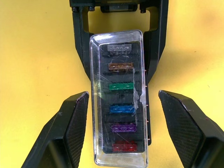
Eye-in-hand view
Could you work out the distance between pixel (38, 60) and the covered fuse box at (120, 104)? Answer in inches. 4.1
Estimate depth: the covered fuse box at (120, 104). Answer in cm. 10.8
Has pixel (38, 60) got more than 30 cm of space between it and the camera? no
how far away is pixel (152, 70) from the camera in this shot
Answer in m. 0.116
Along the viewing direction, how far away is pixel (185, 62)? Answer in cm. 14.0
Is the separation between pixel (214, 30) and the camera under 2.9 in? no
